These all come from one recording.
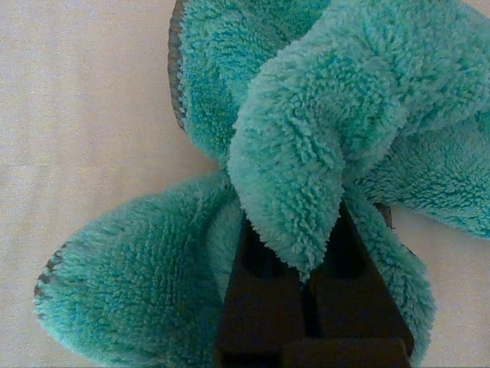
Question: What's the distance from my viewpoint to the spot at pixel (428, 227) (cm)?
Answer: around 12.9 cm

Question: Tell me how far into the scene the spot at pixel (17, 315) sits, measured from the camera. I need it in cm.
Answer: around 11.2 cm

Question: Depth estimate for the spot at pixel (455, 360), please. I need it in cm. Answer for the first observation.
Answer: around 11.5 cm

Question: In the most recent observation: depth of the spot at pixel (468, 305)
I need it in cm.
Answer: around 12.1 cm

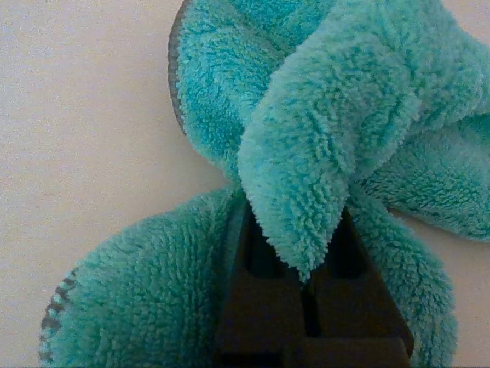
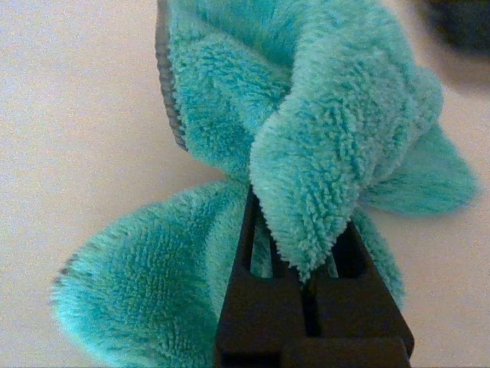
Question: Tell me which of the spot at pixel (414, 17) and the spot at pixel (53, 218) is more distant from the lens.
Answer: the spot at pixel (414, 17)

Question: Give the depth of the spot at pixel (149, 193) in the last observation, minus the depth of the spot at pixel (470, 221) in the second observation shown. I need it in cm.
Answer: 5.2 cm

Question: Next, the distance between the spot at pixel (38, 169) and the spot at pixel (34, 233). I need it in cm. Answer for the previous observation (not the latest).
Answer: around 2.4 cm

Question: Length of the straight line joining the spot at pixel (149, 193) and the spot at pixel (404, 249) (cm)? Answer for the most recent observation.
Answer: around 12.6 cm

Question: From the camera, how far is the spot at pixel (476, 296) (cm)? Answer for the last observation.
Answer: around 16.1 cm

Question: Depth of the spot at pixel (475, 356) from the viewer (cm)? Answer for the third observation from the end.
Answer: around 11.6 cm

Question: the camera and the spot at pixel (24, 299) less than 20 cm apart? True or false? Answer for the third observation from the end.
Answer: true

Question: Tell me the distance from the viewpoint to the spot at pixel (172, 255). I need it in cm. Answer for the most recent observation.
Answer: around 12.4 cm

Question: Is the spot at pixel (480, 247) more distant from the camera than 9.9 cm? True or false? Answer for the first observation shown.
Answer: true

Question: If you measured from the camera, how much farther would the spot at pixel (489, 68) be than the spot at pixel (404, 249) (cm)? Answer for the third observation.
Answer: around 7.2 cm

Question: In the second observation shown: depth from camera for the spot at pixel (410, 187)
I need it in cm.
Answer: around 11.2 cm

